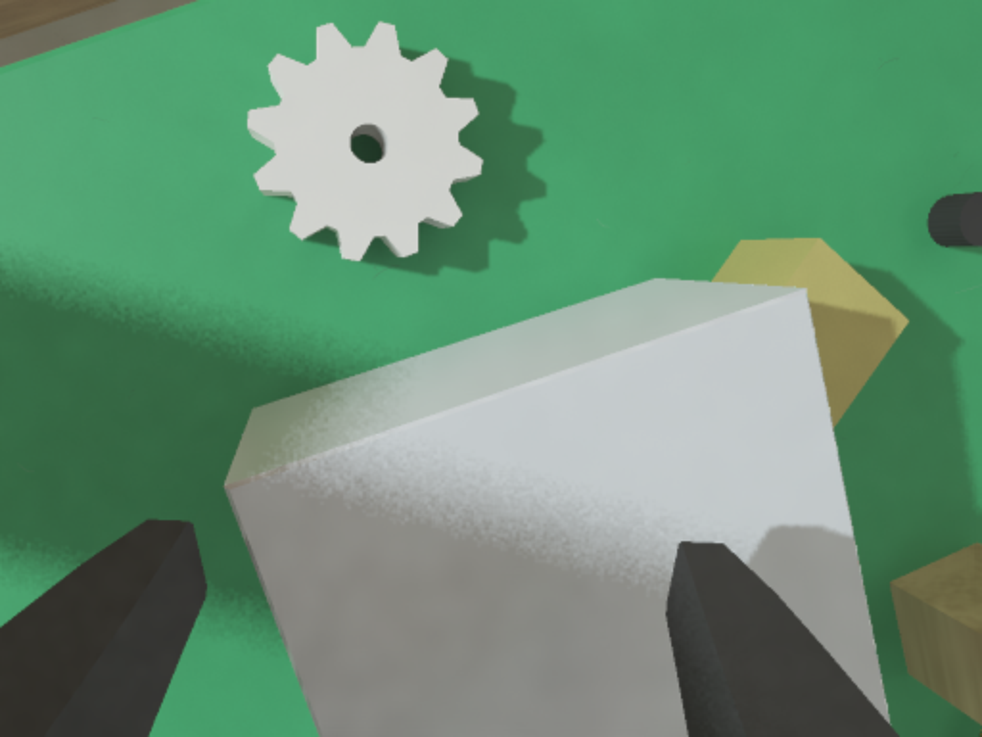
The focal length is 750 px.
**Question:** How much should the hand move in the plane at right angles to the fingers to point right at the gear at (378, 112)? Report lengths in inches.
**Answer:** 0.8 inches to the left, 2.3 inches up

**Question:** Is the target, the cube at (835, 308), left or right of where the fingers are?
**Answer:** Right

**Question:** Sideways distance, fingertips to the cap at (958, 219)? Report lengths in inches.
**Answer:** 5.7 inches to the right

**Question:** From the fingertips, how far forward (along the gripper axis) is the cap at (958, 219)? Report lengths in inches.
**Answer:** Roughly 4.9 inches

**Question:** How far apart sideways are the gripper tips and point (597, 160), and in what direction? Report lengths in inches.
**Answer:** 1.4 inches to the right

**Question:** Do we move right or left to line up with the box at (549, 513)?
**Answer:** Right

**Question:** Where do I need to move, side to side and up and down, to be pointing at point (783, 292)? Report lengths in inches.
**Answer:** 2.7 inches to the right, 1.3 inches up

